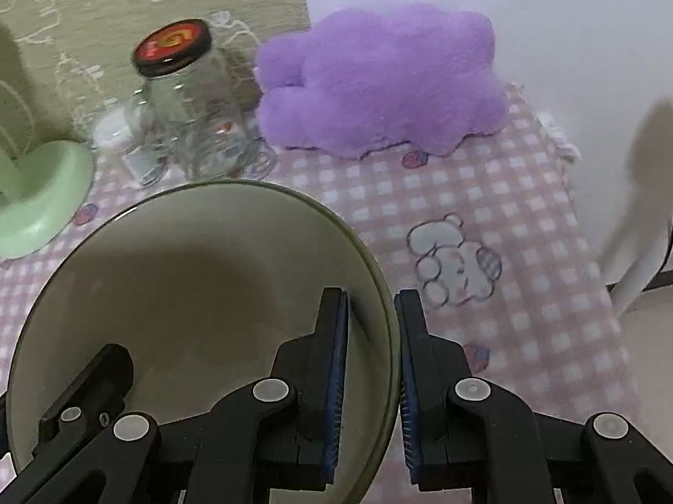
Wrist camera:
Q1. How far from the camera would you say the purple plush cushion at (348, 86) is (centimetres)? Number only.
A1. 36.8

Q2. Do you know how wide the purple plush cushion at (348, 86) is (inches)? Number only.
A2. 4.7

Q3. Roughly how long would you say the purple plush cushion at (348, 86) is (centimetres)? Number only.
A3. 21.7

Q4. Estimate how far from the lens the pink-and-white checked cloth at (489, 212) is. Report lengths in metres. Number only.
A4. 0.356

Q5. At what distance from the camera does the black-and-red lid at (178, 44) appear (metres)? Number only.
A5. 0.321

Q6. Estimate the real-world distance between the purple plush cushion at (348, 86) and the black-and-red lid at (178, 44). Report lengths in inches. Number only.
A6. 5.7

